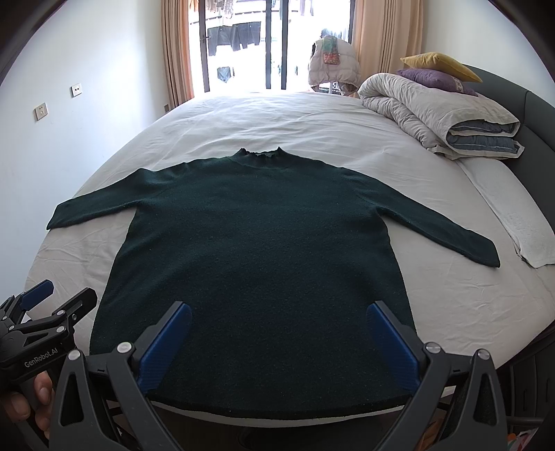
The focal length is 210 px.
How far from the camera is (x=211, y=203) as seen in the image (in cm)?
42.0

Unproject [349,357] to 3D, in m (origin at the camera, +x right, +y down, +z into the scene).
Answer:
(0.093, 0.149, 0.236)

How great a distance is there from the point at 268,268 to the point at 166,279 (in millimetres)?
162

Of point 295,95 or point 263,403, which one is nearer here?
point 263,403

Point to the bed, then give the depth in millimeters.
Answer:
[451,305], 285 millimeters

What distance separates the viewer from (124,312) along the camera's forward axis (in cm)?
26.0

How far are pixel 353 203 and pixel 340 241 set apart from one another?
0.119 metres

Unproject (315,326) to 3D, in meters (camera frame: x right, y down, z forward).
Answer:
(0.050, 0.112, 0.266)

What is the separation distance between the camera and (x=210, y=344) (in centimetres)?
24.5

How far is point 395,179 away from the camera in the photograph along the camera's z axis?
1.789 feet

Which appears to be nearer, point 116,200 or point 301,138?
point 116,200

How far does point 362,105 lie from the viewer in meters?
1.226

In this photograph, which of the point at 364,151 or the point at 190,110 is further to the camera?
the point at 190,110

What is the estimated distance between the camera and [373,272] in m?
0.321

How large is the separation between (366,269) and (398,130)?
978 mm

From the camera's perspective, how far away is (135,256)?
0.326 metres

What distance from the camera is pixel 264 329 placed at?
0.861 feet

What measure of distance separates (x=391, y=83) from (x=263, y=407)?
4.920ft
